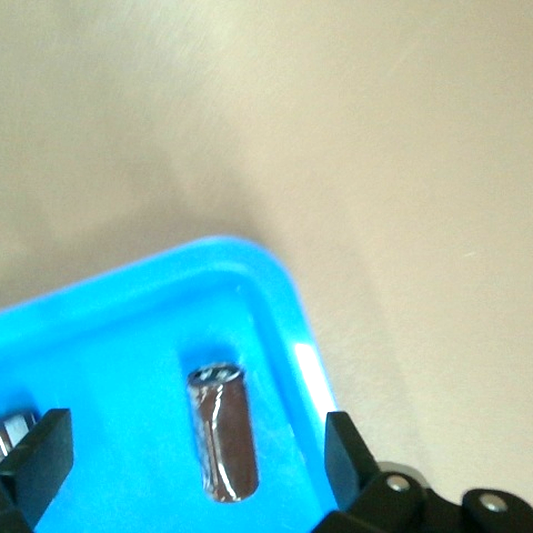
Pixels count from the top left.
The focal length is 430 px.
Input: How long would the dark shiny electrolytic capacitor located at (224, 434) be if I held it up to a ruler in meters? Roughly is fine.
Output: 0.07 m
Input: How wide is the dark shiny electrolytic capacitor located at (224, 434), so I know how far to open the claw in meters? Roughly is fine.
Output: 0.03 m
